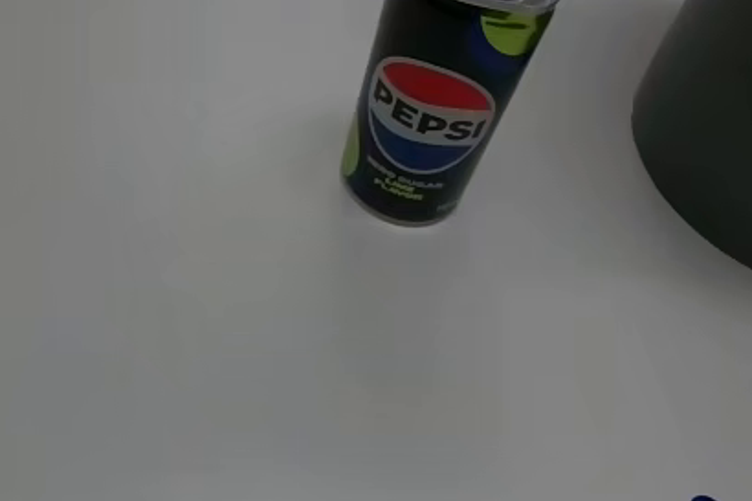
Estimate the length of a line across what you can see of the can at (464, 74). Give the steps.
Physical span ≈ 5.1 cm
Opposite edges: (372, 42), (514, 92)
Apparent span = √((514 − 372)² + (92 − 42)²) = 151 px
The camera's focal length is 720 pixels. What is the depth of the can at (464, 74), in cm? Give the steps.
Distance = focal length × physical span / apparent span = 720 × 5.1 / 151 = 24.3 cm
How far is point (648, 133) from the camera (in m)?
0.35
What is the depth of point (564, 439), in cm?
26.6
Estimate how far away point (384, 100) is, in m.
0.25
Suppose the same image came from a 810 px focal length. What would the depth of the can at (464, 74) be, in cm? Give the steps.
Distance = focal length × physical span / apparent span = 810 × 5.1 / 151 = 27.4 cm
